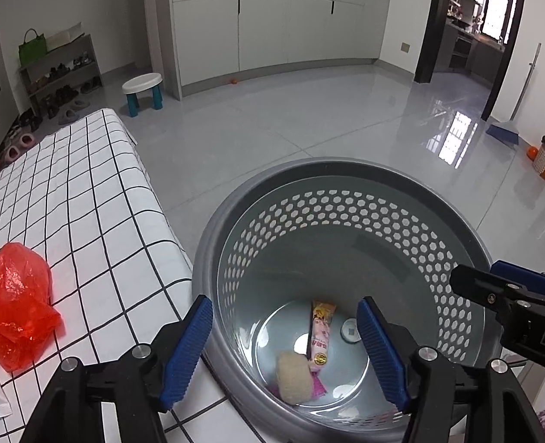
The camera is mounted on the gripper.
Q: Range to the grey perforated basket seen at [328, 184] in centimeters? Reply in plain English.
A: Around 28 cm.
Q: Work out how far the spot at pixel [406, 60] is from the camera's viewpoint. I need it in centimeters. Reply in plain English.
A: 202 cm.
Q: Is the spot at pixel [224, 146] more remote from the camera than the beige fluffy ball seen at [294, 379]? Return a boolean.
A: true
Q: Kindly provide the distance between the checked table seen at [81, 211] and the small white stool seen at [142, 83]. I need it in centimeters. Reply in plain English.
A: 140 cm or so.
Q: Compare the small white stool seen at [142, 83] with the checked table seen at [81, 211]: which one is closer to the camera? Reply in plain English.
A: Looks like the checked table.
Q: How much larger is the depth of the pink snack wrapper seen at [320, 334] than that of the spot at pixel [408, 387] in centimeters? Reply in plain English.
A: The pink snack wrapper seen at [320, 334] is farther by 31 cm.
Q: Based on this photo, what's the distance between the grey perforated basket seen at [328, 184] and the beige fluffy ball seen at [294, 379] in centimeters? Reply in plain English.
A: It comes to 26 cm.
